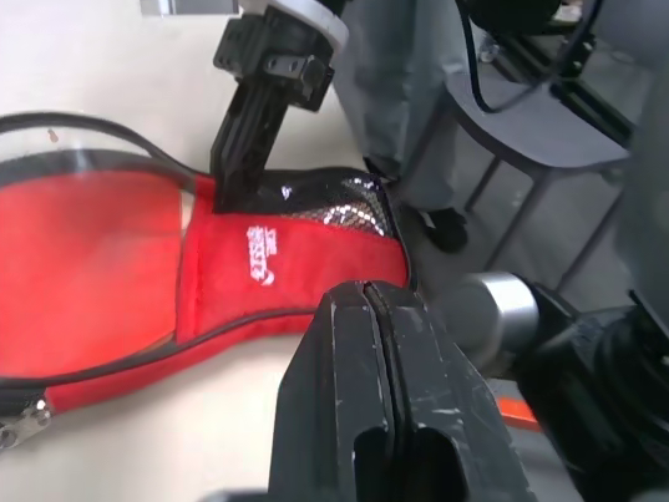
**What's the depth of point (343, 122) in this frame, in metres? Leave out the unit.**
0.374

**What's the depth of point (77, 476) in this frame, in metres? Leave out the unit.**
0.194

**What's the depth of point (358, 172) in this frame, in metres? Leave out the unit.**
0.316

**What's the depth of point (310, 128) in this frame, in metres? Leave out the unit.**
0.366

